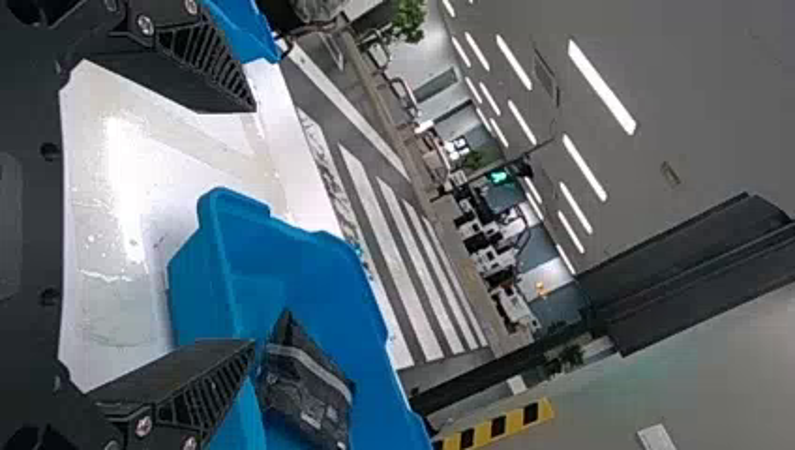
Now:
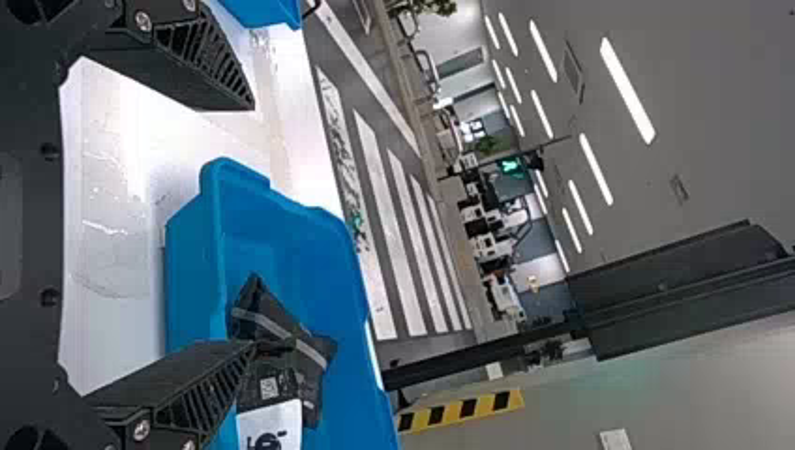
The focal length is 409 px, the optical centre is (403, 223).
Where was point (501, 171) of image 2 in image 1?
[491, 183]
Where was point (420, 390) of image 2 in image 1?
[446, 416]
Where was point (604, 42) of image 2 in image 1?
[571, 43]
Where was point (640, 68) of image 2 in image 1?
[610, 64]
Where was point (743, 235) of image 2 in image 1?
[744, 207]
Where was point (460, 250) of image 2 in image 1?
[463, 267]
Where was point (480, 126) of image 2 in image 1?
[464, 143]
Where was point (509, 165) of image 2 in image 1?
[498, 177]
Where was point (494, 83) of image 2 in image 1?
[470, 100]
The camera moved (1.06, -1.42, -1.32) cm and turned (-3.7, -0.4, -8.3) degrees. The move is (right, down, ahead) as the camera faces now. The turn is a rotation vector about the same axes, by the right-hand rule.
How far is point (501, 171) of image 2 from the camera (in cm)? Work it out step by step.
In image 1: (491, 183)
Lens distortion: small
Without the rotation = (491, 183) rotated by (3.7, 0.4, 8.3) degrees = (501, 170)
Shift in y = 170 − 171 = -1 px, too small to triangulate
Depth ≈ 798.6 cm
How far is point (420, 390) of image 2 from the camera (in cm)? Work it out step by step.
In image 1: (446, 416)
Lens distortion: small
Without the rotation = (446, 416) rotated by (3.7, 0.4, 8.3) degrees = (422, 389)
Shift in x = 422 − 420 = 2 px, too small to triangulate
Depth ≈ 313.1 cm
